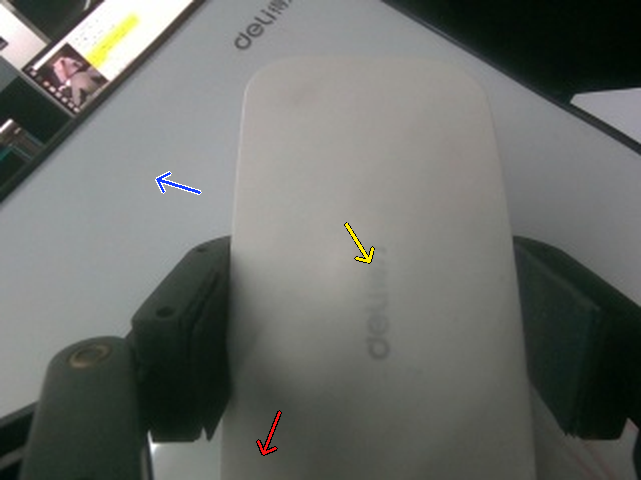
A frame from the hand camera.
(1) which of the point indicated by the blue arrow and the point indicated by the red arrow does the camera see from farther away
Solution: The point indicated by the blue arrow.
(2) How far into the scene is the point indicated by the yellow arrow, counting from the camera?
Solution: 90 mm.
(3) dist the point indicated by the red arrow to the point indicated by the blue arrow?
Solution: 84 mm.
